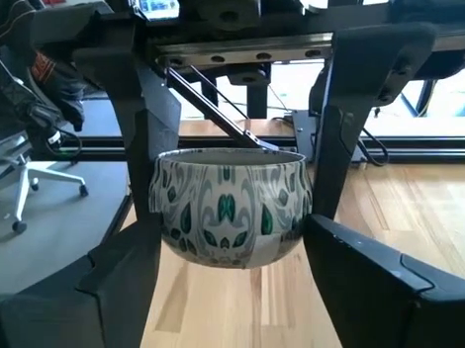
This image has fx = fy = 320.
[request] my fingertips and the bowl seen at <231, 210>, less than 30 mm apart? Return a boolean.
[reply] True
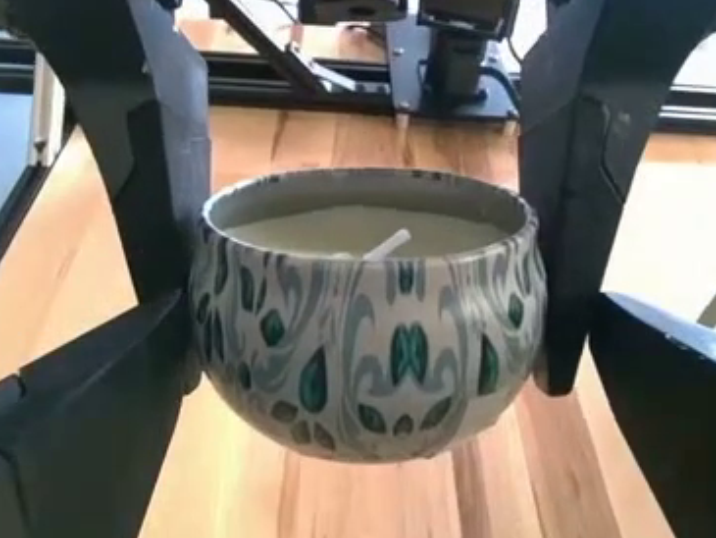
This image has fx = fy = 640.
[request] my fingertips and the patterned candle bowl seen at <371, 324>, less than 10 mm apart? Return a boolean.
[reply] False
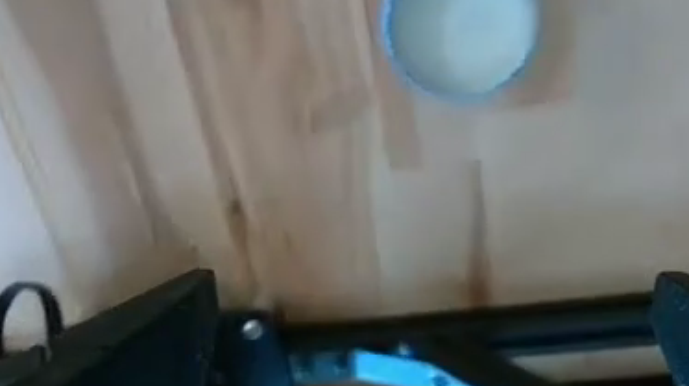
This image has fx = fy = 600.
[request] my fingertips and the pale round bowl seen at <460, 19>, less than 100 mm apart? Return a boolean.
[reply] False
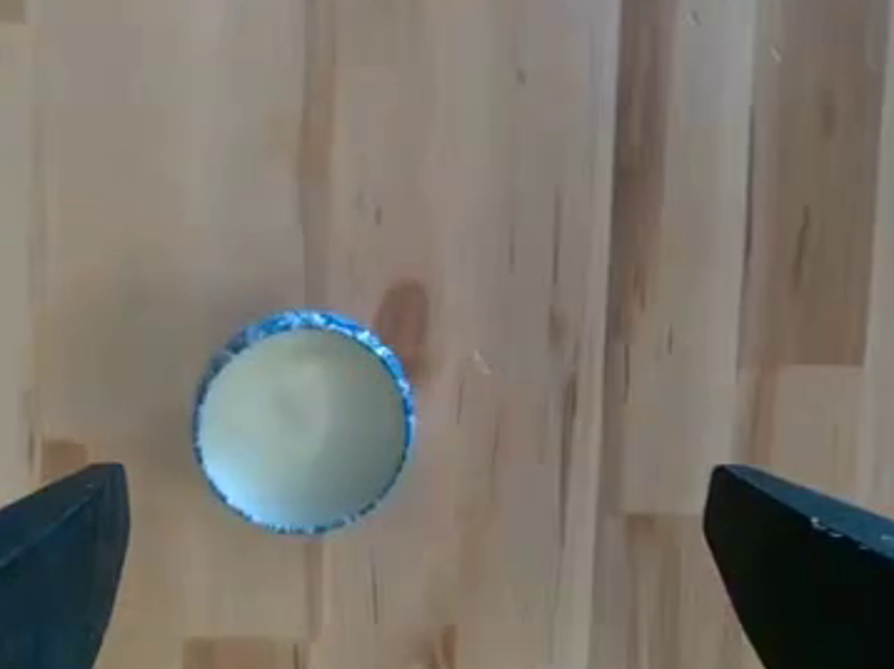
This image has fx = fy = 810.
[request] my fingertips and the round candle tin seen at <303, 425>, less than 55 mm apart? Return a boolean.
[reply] False
